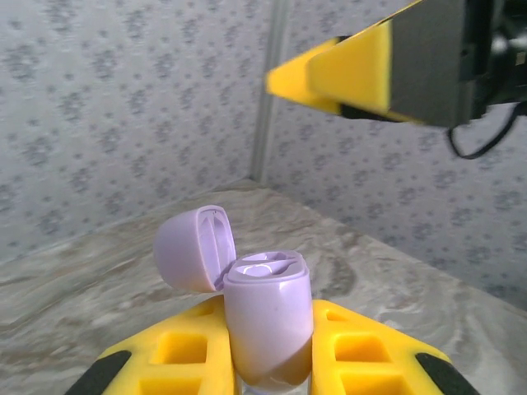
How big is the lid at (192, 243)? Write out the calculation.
True size ≈ 1.9 cm
Edge pixels: (185, 213), (204, 291)
Size in the image = √((204 - 185)² + (291 - 213)²) = 80 px
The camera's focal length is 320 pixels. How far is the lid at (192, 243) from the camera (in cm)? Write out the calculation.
Depth = focal length × true size / size in the image = 320 × 1.9 / 80 = 7.6 cm
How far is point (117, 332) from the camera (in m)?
0.424
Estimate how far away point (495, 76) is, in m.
0.196
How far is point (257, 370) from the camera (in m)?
0.067
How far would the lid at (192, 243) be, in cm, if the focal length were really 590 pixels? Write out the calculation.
Depth = focal length × true size / size in the image = 590 × 1.9 / 80 = 14.0 cm
